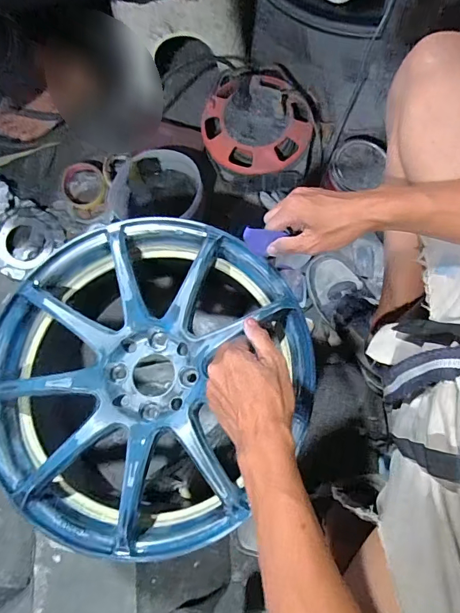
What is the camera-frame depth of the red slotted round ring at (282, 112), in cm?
74.1
